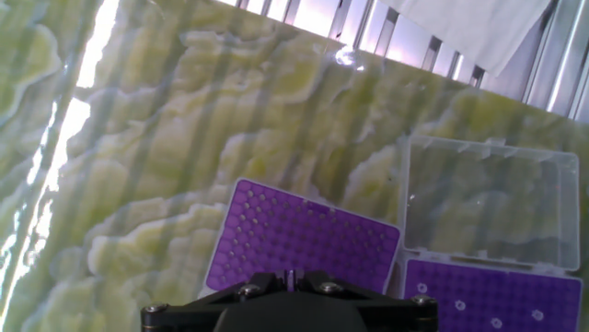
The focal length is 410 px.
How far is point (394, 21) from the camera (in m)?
0.34
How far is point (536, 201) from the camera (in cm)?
33.3
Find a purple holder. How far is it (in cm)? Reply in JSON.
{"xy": [285, 233], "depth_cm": 29.3}
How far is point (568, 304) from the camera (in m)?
0.29
